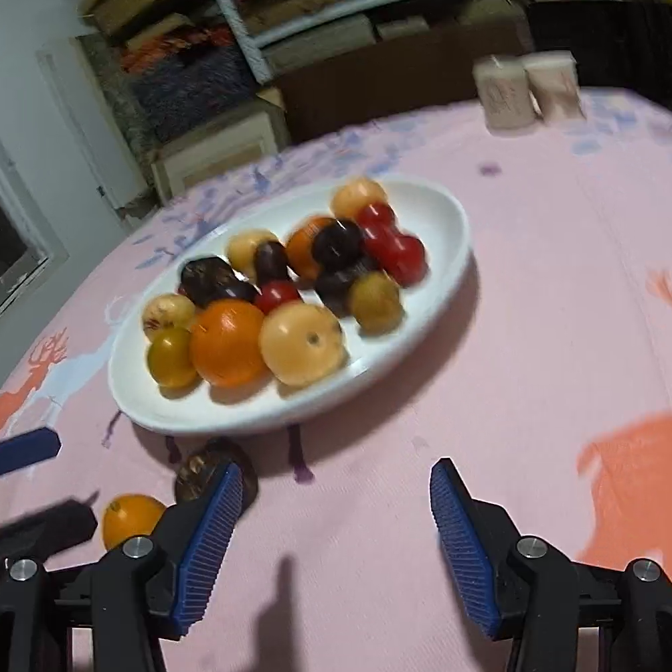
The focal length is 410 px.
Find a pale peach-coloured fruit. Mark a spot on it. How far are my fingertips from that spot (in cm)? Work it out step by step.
Where the fingertips would meet: pixel (341, 477), depth ~ 12.9 cm
Pale peach-coloured fruit: pixel (302, 346), depth ~ 19.3 cm
Ahead = object depth - fingertip depth = 19.3 - 12.9 = 6.4 cm
Right of the fingertips ~ -1.8 cm
Down from the fingertips ~ -4.5 cm
Straight-line distance = sqrt(ahead**2 + right**2 + down**2) = sqrt(6.4**2 + (-1.8)**2 + (-4.5)**2) = 8.0 cm
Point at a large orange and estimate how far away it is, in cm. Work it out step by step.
Position in the image: (225, 340)
Edge pixels: (225, 299), (229, 387)
Apparent span = sqrt((229 - 225)**2 + (387 - 299)**2) = 88 px
True span ~ 4.7 cm
Depth = focal length * true span / apparent span = 410 * 4.7 / 88 = 21.9 cm
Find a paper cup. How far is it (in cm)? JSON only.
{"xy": [500, 77], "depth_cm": 36.4}
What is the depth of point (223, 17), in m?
1.42
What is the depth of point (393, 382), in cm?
20.2
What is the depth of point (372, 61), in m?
1.07
